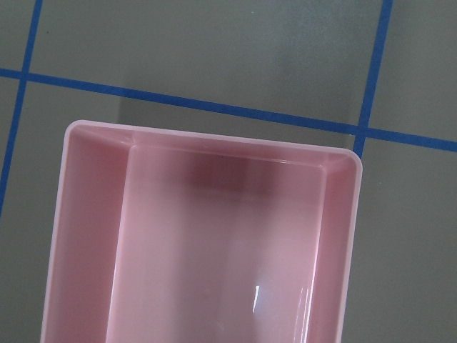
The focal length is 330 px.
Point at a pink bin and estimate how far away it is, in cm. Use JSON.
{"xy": [193, 237], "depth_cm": 37.0}
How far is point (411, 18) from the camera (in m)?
0.340
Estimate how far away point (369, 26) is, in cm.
34.6
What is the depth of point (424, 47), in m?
0.338
